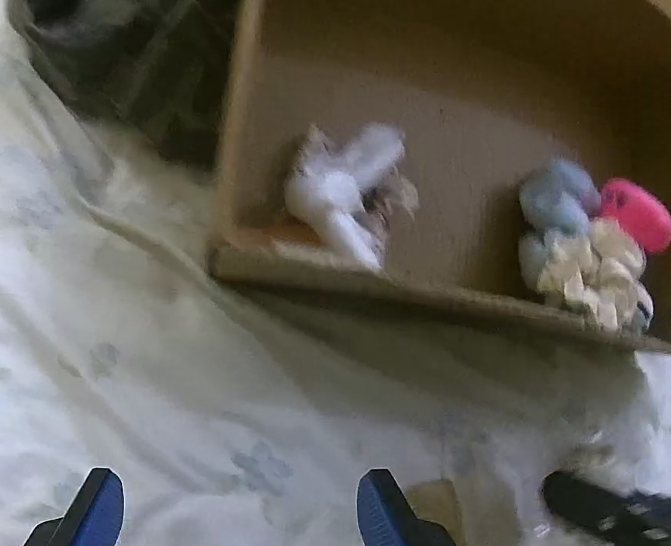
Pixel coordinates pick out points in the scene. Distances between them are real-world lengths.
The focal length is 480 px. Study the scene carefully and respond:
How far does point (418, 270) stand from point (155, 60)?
0.161m

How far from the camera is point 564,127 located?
0.283m

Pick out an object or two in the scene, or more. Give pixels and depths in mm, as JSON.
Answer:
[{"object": "pink plush", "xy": [638, 215], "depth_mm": 207}, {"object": "blue plush", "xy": [556, 196], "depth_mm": 228}, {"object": "white teddy-print bedsheet", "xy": [91, 382], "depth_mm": 165}, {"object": "cardboard box", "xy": [471, 297], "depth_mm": 135}]

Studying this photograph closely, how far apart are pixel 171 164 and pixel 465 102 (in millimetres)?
168

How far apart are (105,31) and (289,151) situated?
10.7 centimetres

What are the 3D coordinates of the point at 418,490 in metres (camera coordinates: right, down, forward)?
(0.038, 0.090, 0.187)

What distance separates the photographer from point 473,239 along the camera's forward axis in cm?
24.6

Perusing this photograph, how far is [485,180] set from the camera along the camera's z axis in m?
0.256

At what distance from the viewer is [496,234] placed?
0.251 metres

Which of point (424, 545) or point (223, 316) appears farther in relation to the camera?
point (223, 316)

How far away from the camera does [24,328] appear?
0.541 feet

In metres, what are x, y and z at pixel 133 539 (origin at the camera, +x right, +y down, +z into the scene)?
(-0.073, 0.099, 0.147)

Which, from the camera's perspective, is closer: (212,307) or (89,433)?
(89,433)

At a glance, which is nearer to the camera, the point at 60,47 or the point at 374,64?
the point at 60,47

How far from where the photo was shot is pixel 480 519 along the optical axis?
0.187m

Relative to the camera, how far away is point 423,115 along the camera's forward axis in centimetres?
25.3

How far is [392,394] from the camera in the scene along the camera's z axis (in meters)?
0.201

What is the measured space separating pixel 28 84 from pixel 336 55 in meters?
0.171
